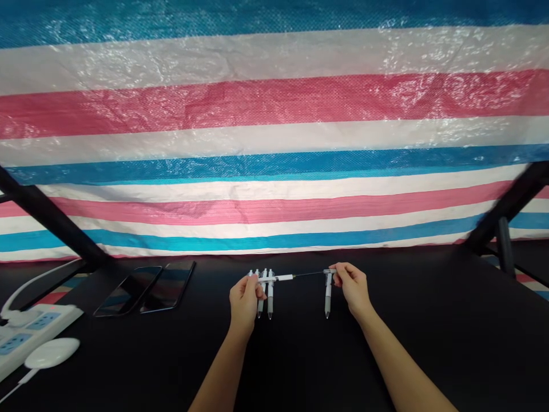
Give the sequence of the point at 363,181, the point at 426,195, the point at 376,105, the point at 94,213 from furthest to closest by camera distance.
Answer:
the point at 94,213 → the point at 426,195 → the point at 363,181 → the point at 376,105

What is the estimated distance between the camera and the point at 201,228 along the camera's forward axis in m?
0.435

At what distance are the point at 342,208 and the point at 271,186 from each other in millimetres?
168

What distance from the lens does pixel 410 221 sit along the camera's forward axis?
432mm

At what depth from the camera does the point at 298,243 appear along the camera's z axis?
1.597ft

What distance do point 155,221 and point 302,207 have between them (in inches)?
12.97

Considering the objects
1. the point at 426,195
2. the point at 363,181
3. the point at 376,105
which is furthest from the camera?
the point at 426,195

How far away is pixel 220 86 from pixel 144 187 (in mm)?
310

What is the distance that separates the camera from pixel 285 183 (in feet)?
1.185

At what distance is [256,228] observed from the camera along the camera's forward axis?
431 mm

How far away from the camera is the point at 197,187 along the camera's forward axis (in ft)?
1.316

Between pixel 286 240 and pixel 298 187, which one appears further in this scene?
pixel 286 240

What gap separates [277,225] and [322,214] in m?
0.108

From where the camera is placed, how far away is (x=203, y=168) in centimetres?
34.1

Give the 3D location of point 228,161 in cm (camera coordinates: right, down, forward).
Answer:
(-8.0, -10.4, 32.6)

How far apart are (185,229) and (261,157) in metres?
0.293

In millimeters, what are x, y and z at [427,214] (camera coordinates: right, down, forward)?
(387, 28, 422)

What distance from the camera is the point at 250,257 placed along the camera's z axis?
0.564 m

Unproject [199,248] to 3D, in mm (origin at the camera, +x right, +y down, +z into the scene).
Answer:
(-198, 149, 504)

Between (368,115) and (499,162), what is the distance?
0.930 feet

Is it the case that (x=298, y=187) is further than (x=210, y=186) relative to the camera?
No

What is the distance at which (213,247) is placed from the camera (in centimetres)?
49.7
